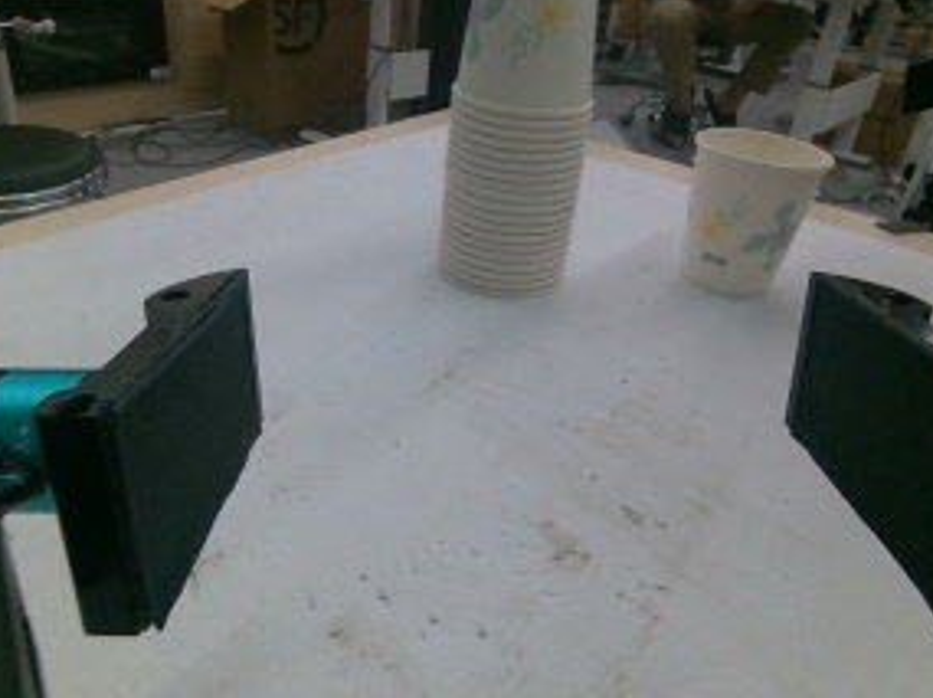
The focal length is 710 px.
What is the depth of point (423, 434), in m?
0.277
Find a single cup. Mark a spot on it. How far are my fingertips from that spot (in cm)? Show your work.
Where the fingertips would meet: pixel (522, 351), depth ≈ 11.4 cm
Single cup: pixel (748, 211), depth ≈ 38.5 cm
Forward = object depth - fingertip depth = 38.5 - 11.4 = 27.1 cm
Right of the fingertips ≈ 14.6 cm
Down from the fingertips ≈ -5.8 cm
Total distance = sqrt(forward^2 + right^2 + down^2) = sqrt(27.1^2 + 14.6^2 + (-5.8)^2) = 31.3 cm
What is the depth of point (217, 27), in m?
2.772
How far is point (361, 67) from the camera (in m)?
2.771
